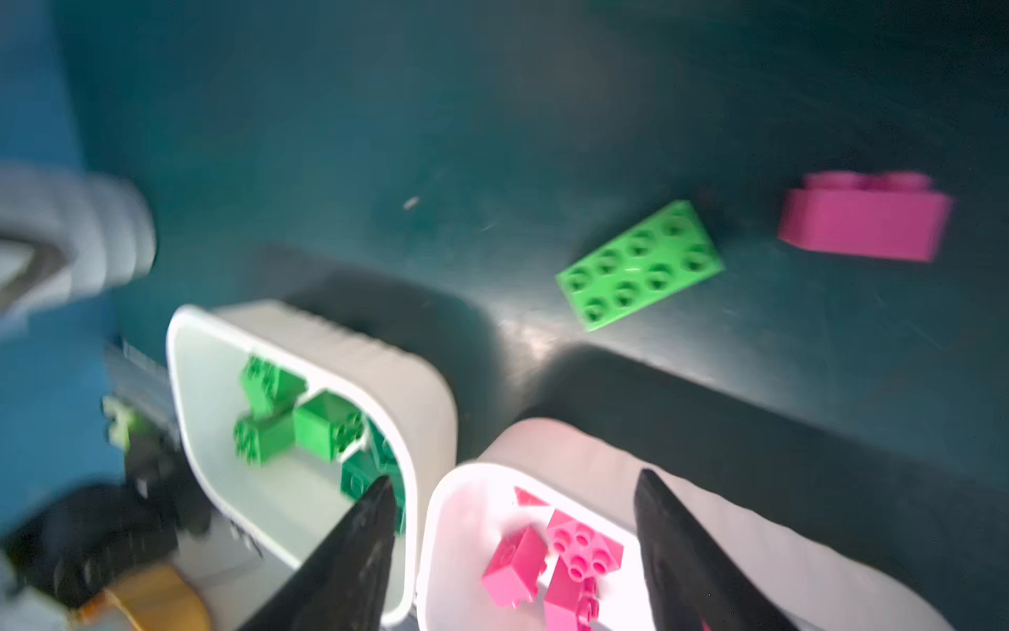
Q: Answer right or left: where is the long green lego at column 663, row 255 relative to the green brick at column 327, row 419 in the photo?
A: right
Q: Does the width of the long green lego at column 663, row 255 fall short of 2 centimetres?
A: nope
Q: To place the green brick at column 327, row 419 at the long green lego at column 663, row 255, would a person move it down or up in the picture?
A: up
